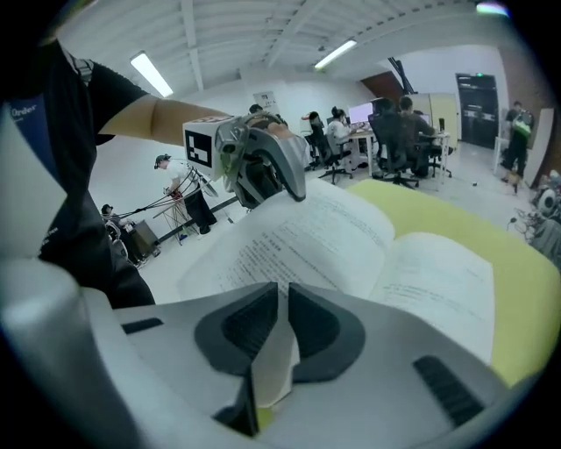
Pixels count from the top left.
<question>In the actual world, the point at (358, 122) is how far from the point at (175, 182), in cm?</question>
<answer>A straight line from the point at (358, 122) to the point at (175, 182) would be 371 centimeters long.</answer>
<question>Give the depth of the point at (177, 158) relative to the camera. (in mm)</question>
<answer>From where the picture was taken, the point at (177, 158) is about 2398 millimeters away.</answer>
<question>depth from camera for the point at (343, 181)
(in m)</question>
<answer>Measured from the camera, the point at (343, 181) is 2.20 meters away.</answer>
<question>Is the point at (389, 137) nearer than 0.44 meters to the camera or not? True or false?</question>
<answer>false</answer>
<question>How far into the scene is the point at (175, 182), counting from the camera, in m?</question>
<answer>The z-distance from the camera to the point at (175, 182) is 1.76 meters.</answer>
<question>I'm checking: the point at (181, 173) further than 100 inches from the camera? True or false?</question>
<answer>false</answer>
